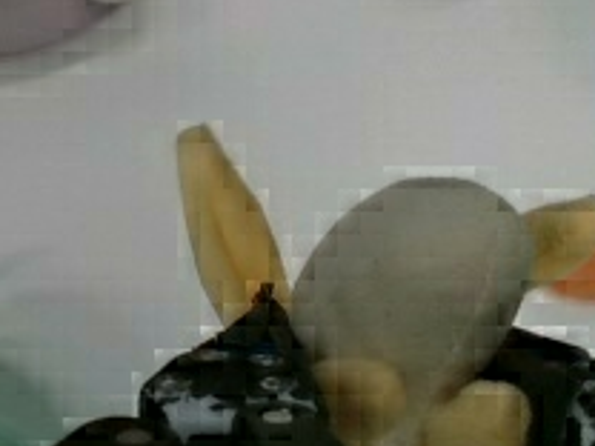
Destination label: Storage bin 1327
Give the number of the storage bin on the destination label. The storage bin number is 1327.
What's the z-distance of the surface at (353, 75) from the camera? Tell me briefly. Depth: 19.7 inches.
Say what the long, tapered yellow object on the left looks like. A banana-like object
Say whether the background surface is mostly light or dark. Mostly light
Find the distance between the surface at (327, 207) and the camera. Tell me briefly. Somewhere near 19.5 inches.
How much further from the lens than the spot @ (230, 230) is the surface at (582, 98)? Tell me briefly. Approximately 12.7 inches.
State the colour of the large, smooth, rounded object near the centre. The large rounded object is grey.
